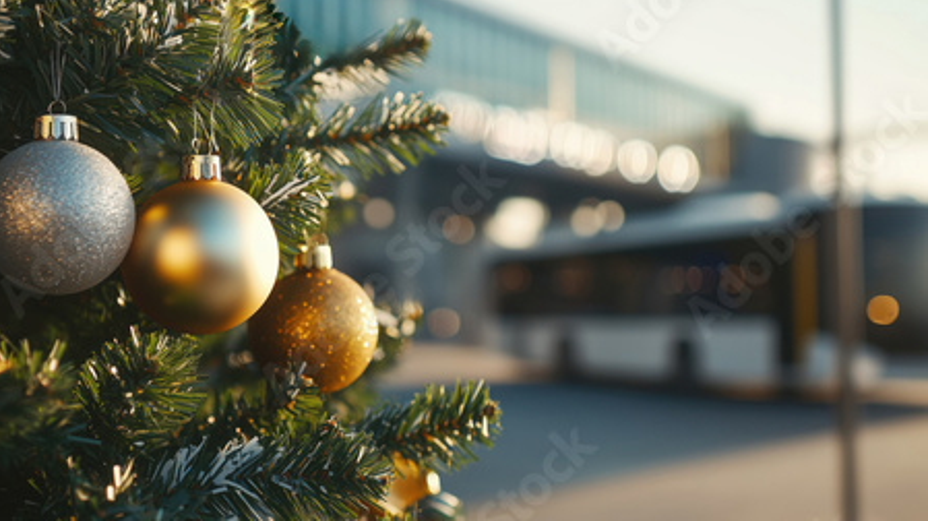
Planning a pinch grasp on the gold matte ornament located at (201, 253): how wide is it?
A. 6 cm
B. 8 cm
Answer: A.
Tell me the distance between the gold matte ornament located at (201, 253) and the tree ornament located at (56, 211).
A. 3 cm
B. 26 cm
C. 12 cm
D. 6 cm
Answer: D.
